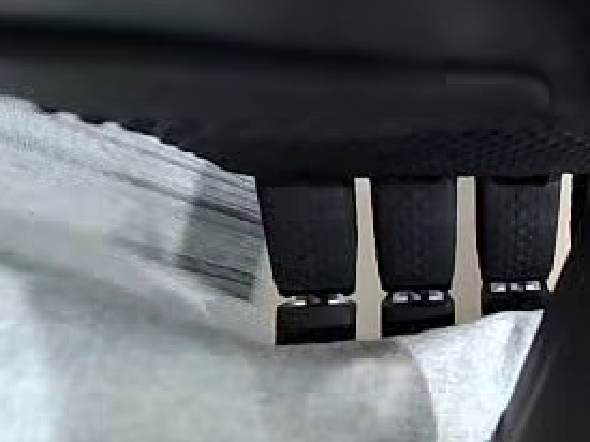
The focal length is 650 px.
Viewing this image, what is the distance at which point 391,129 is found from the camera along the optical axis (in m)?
0.08

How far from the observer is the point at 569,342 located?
80mm

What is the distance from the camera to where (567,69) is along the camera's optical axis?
2.53 inches

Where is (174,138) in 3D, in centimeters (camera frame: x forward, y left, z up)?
(9.0, 1.4, 1.0)

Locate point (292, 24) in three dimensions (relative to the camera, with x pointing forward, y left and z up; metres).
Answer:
(0.062, 0.000, 0.018)

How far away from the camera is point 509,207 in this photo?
126 millimetres

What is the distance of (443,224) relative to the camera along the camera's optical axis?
0.13 metres

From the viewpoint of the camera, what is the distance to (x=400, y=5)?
0.192 feet

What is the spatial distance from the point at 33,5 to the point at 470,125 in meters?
0.05

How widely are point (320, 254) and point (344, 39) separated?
0.259 feet

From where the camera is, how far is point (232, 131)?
84 mm

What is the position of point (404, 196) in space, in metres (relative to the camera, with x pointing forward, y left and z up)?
(0.128, -0.021, 0.005)

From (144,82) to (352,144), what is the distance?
1.18 inches

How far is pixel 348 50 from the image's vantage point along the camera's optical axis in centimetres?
6.3

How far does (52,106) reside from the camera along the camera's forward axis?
0.259ft

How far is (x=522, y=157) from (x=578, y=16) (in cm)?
3.9
